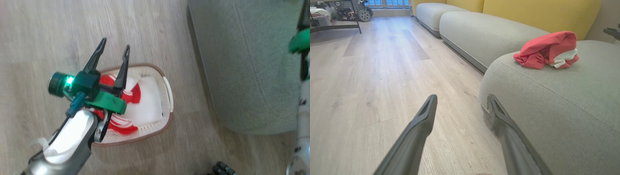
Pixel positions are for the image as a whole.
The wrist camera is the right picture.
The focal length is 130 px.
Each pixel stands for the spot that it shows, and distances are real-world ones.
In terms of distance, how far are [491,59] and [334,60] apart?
1.328 metres

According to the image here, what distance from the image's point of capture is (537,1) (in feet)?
3.386

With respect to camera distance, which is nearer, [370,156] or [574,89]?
[574,89]

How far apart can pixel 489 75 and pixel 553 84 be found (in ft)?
0.750

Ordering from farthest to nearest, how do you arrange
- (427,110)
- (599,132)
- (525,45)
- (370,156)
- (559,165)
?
(370,156) → (525,45) → (559,165) → (599,132) → (427,110)

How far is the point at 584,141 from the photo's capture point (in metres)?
0.280

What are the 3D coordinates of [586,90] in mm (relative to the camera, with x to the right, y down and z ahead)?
(322, 9, 321)

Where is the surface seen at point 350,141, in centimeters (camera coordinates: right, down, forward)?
(-48.7, 22.8, 52.3)

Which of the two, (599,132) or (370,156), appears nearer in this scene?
(599,132)

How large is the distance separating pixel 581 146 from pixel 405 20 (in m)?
3.035

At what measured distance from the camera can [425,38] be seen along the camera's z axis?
1.694m

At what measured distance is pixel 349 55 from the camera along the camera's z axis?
3.735 ft

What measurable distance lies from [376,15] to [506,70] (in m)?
3.435

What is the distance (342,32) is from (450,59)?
5.583ft

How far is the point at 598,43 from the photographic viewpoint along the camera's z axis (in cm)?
77.8

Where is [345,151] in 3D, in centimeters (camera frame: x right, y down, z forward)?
(-47.4, 25.7, 48.8)

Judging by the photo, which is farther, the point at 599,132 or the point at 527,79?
the point at 527,79

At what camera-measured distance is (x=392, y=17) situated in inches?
107.14

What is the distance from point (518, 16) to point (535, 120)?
1.219m

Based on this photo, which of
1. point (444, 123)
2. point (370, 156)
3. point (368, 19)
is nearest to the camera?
point (370, 156)

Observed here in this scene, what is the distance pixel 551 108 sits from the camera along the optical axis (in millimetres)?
331

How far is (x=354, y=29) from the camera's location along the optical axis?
1.783 m

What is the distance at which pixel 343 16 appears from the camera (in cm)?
216.0
